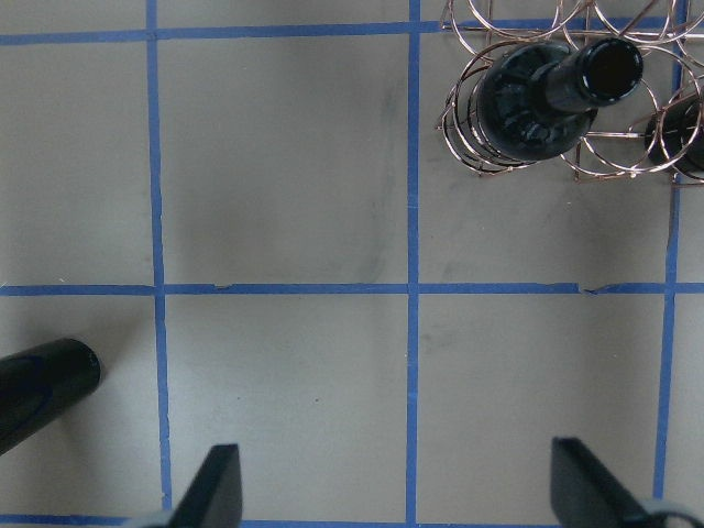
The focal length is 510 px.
Question: To line the hand up with the bottle seen at (541, 92), how far left or right, and how far up or down in millimeters?
Answer: right 86; up 138

Question: Distance the end effector must still advance to draw level with the bottle seen at (541, 92) in millimeters? Leave out the unit.
Answer: 120

